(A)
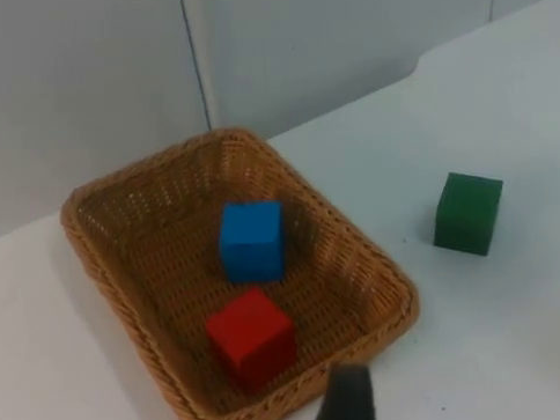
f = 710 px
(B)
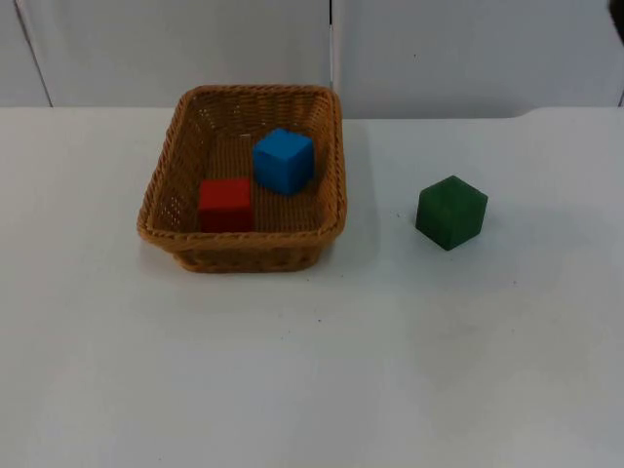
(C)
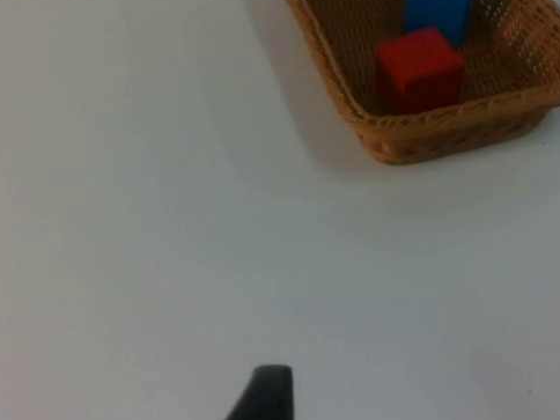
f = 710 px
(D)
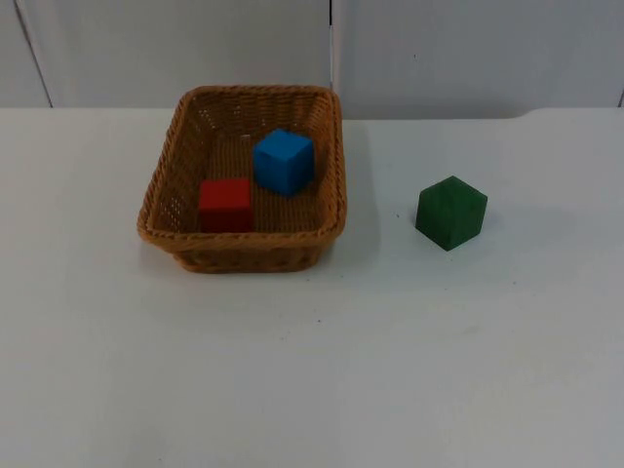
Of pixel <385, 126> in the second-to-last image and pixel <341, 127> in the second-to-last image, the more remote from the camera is pixel <341, 127> in the second-to-last image.
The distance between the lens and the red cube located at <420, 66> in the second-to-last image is 51.9 centimetres.
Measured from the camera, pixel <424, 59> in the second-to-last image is 52.3 centimetres away.
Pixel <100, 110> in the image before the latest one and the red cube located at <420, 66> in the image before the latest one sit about 26.7 centimetres from each other.
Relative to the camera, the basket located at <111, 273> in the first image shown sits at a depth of 57.5 centimetres.
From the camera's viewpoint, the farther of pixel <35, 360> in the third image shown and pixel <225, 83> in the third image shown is pixel <225, 83> in the third image shown.
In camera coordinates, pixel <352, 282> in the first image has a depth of 58.5 centimetres.
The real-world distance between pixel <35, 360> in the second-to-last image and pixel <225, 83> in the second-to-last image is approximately 28.1 centimetres.
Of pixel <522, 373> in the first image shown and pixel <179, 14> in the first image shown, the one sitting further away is pixel <179, 14> in the first image shown.
